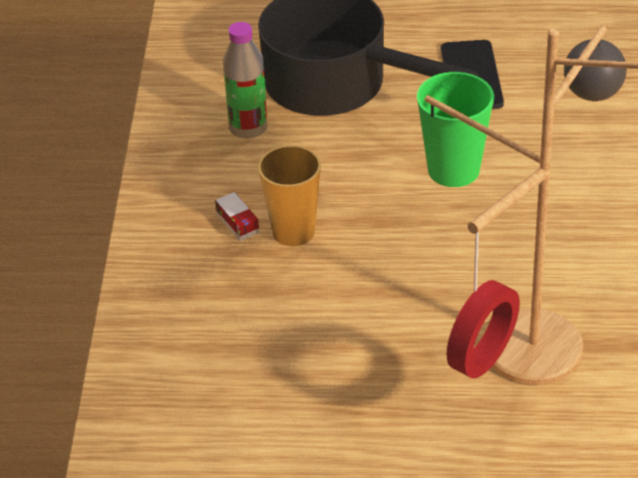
Operator: What distance is point x=23, y=143 from the camera at? Tell me briefly.
Robot: Point x=23, y=143 appears at a camera distance of 3.87 metres.
Operator: depth of the bottle seen at x=244, y=84
Tell me briefly.
Robot: The bottle seen at x=244, y=84 has a depth from the camera of 2.37 metres.
Operator: The cup seen at x=291, y=192 — depth? Tell me briefly.
Robot: Relative to the camera, the cup seen at x=291, y=192 sits at a depth of 2.20 metres.
Operator: distance from camera to the box seen at x=237, y=216? Tell me briefly.
Robot: From where the picture was taken, the box seen at x=237, y=216 is about 2.28 metres away.
